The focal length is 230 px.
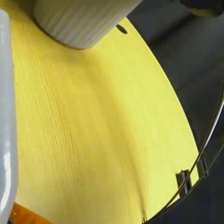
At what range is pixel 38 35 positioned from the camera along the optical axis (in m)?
0.335

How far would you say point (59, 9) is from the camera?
1.014ft

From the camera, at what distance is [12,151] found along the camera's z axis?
0.087 m

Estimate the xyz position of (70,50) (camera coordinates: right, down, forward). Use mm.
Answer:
(-67, -121, 371)

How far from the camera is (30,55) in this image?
300 millimetres

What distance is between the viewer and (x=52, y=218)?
0.733ft

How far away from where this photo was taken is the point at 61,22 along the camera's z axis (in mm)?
325

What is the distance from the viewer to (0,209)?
7.7cm

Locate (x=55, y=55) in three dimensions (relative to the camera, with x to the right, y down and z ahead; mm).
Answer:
(-86, -102, 337)

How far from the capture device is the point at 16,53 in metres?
0.284

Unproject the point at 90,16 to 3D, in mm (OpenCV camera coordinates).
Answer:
(-19, -160, 313)

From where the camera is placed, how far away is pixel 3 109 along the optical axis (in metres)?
0.087

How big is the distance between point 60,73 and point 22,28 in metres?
0.107
